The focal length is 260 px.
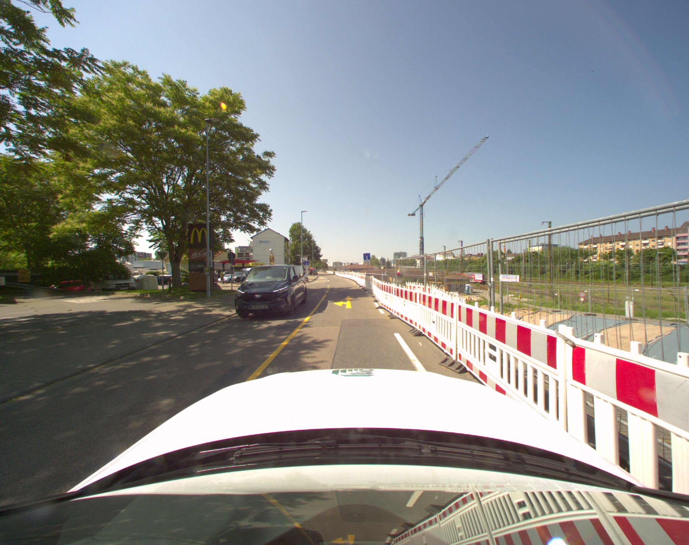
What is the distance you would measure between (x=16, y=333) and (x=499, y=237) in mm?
10901

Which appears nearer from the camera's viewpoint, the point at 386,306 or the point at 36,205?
the point at 386,306

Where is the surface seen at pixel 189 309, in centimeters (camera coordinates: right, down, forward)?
(-671, 158, 1085)

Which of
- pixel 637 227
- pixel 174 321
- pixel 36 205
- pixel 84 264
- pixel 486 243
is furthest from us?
pixel 36 205

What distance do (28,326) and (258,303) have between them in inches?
242

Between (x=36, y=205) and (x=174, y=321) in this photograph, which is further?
(x=36, y=205)

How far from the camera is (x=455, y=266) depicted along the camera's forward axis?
5.10 metres

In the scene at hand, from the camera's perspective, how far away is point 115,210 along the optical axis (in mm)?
15514

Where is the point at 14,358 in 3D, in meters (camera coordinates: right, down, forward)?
(-6.28, 1.61, 4.83)

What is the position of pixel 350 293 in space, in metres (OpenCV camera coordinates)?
(0.06, 1.48, 17.13)

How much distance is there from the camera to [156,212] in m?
13.6

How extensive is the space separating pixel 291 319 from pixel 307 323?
1054 millimetres

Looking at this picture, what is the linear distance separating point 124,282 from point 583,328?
3296 centimetres

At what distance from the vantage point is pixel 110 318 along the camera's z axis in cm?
873

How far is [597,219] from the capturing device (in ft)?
7.25

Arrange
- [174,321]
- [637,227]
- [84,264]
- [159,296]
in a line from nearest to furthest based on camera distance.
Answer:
1. [637,227]
2. [174,321]
3. [159,296]
4. [84,264]

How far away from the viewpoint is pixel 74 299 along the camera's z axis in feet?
48.6

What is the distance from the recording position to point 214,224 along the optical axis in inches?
684

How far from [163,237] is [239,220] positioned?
16.1 feet

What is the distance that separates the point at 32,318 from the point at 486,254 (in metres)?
14.0

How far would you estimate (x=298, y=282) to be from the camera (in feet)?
35.6

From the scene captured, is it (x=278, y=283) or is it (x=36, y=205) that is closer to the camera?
(x=278, y=283)

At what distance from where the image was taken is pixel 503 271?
3925mm
